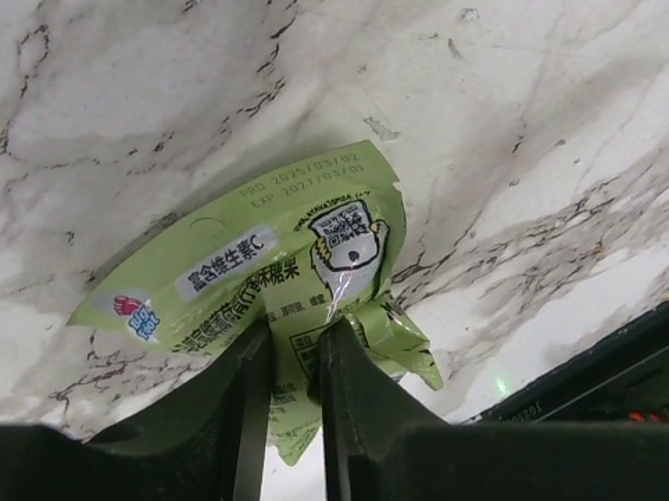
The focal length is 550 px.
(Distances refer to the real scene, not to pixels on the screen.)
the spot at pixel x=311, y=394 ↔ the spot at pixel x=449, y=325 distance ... 6.4 centimeters
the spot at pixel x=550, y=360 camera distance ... 21.7 centimeters
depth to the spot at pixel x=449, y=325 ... 18.6 centimeters
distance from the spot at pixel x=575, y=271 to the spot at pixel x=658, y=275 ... 3.6 centimeters
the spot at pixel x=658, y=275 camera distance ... 18.9 centimeters
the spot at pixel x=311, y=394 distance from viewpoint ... 14.2 centimeters
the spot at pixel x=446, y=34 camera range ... 11.2 centimeters
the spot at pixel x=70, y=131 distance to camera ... 11.0 centimeters
